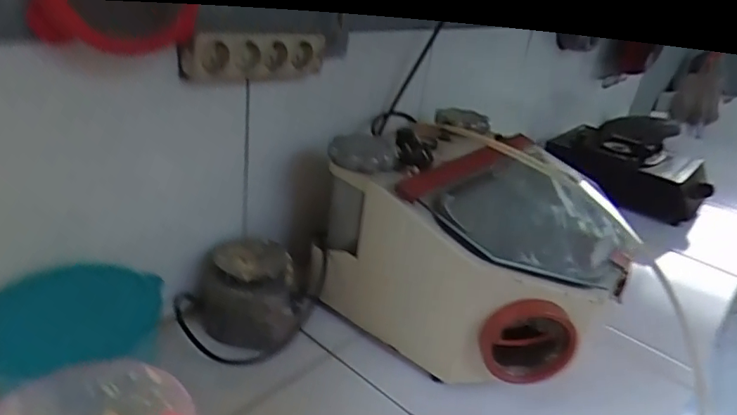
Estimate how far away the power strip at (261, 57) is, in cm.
68.5
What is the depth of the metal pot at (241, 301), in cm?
72.9
